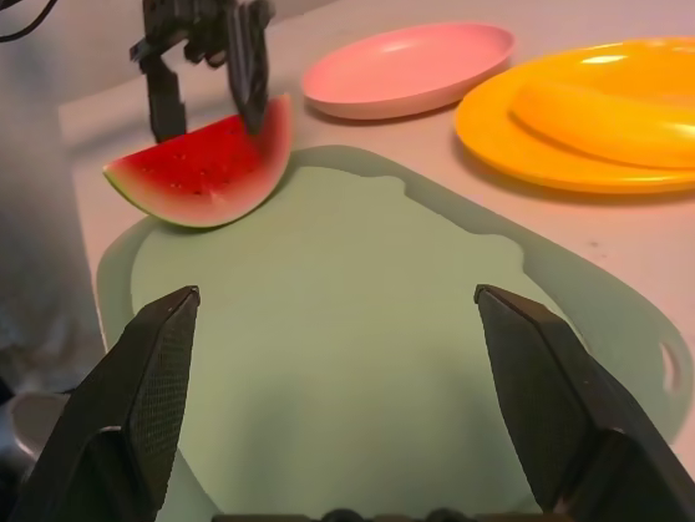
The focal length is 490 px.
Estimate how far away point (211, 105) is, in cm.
51.4
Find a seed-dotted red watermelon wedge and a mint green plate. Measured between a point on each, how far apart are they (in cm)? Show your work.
Seed-dotted red watermelon wedge: at (206, 177), depth ≈ 32.3 cm
Mint green plate: at (344, 391), depth ≈ 21.0 cm
Offset across the image ≈ 13.9 cm
Depth offset = 32.3 - 21.0 = 11.3 cm
Distance = √(offset across the image² + depth offset²) = √(13.9² + 11.3²) = 17.9 cm
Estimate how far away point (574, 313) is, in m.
0.208
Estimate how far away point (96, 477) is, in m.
0.077
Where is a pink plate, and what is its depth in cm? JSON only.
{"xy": [416, 69], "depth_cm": 44.0}
